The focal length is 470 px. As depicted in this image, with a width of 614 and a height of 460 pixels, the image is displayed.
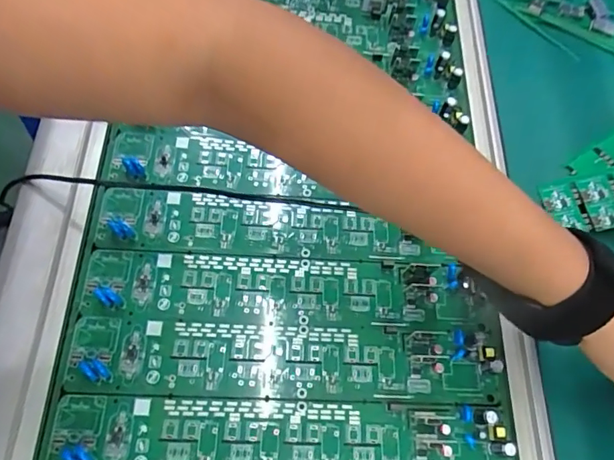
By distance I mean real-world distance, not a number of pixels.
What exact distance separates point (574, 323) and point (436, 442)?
127mm

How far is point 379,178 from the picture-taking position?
0.23 m

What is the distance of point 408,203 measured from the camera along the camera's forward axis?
232mm

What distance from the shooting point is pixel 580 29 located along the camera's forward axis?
1.540 ft

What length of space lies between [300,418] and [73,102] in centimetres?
22.4

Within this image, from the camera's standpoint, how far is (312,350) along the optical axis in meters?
0.32

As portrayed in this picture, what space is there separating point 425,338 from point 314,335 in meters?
0.08

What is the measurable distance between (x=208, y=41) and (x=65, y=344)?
0.743 feet

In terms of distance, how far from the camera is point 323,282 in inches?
13.45

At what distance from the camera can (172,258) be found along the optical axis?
340mm

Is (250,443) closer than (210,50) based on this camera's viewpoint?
No

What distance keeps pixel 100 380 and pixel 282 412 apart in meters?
0.12

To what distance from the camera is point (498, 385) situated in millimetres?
322

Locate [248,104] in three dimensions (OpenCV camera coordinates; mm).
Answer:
(-25, -53, 200)

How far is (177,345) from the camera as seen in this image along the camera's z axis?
31.5 cm

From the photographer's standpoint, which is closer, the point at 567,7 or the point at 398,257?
the point at 398,257

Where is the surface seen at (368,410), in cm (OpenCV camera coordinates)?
(4.0, 11.8, 30.8)

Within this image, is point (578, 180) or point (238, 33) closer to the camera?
point (238, 33)

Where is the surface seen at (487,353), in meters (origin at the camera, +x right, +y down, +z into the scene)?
(0.124, 0.085, 0.324)

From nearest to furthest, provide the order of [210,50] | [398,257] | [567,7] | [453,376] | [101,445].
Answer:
[210,50] → [101,445] → [453,376] → [398,257] → [567,7]

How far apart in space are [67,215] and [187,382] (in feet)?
0.47

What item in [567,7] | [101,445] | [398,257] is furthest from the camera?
[567,7]

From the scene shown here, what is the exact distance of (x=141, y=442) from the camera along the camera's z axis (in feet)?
0.95
